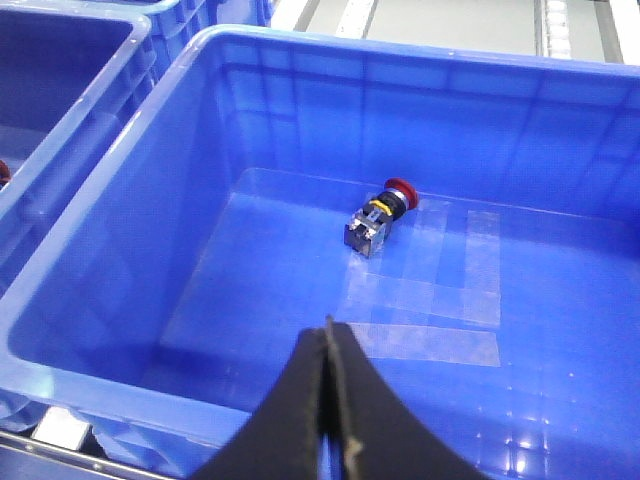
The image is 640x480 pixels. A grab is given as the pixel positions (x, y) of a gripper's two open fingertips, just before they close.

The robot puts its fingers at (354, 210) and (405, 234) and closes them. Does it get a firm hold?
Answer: Yes

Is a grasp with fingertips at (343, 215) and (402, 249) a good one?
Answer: Yes

